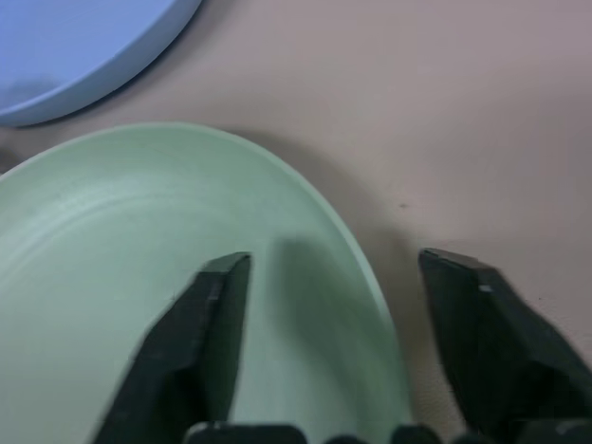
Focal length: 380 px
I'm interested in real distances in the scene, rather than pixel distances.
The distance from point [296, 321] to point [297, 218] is 32 millimetres.
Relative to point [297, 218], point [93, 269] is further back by 28 millimetres.
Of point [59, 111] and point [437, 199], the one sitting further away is point [59, 111].
